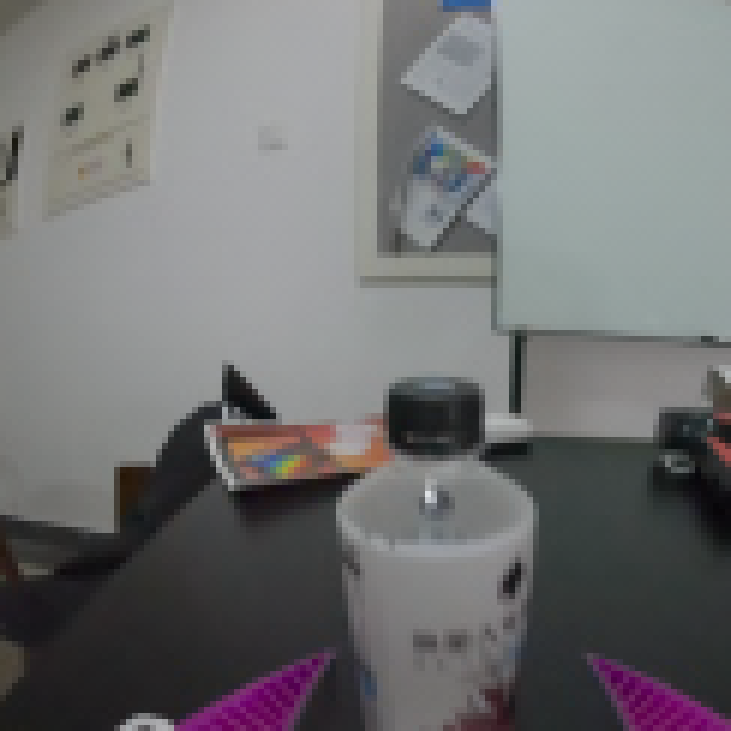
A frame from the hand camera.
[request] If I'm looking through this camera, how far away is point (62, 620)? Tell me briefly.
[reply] Point (62, 620) lies at roughly 54.2 centimeters from the camera.
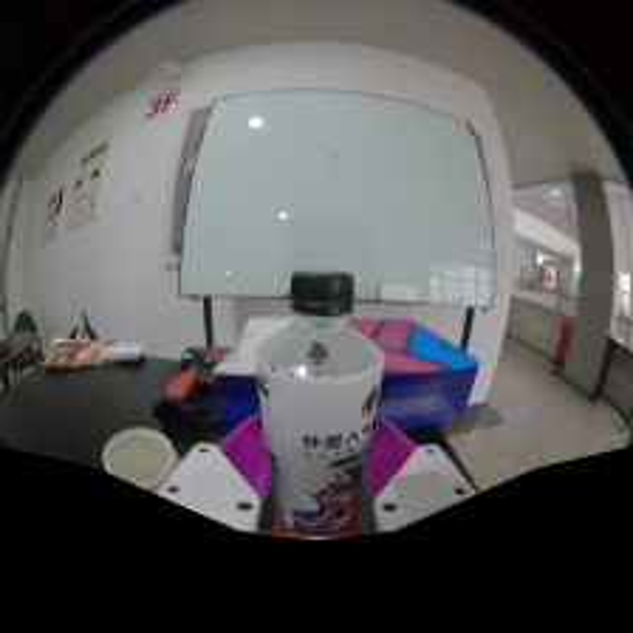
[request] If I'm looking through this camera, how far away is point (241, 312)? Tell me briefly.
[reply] Point (241, 312) lies at roughly 122.7 centimeters from the camera.
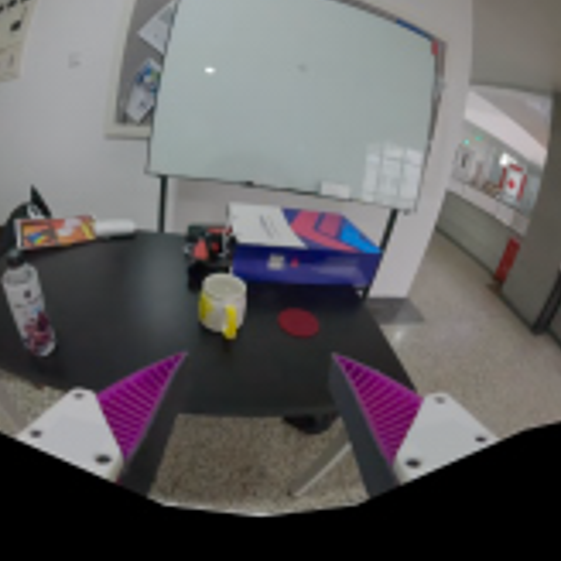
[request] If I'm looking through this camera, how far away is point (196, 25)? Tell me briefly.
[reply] Point (196, 25) lies at roughly 79.0 centimeters from the camera.
